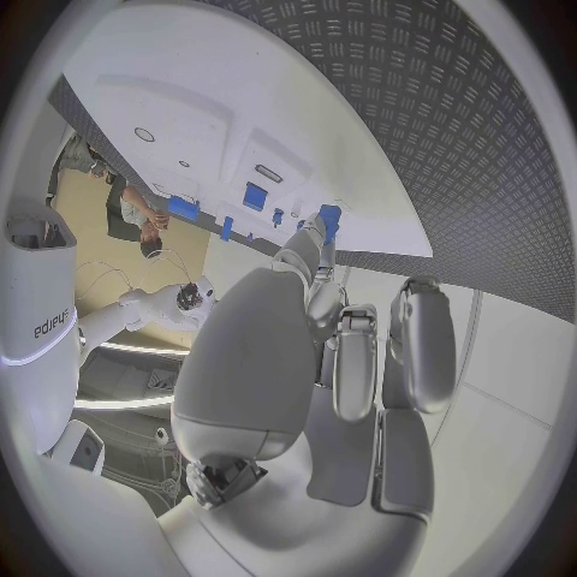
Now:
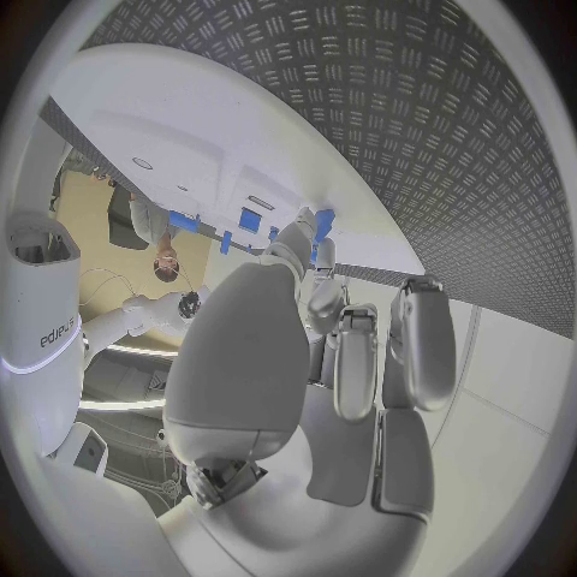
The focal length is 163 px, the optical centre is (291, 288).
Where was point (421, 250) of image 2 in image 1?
[431, 227]
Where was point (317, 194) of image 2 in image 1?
[331, 161]
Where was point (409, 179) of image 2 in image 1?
[424, 142]
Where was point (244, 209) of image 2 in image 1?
[249, 185]
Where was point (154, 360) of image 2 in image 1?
[152, 359]
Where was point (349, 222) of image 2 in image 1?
[360, 196]
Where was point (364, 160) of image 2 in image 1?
[381, 121]
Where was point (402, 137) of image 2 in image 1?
[418, 96]
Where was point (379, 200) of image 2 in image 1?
[393, 167]
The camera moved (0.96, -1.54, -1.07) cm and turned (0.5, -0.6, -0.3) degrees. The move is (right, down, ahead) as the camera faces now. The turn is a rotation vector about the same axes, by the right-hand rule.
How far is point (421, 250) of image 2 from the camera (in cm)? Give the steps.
In image 1: (431, 227)
Lens distortion: too large to triangulate
Depth by eye ≈ 12.7 cm
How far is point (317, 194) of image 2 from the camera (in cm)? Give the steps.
In image 1: (331, 161)
Lens distortion: too large to triangulate
Depth by eye ≈ 11.0 cm
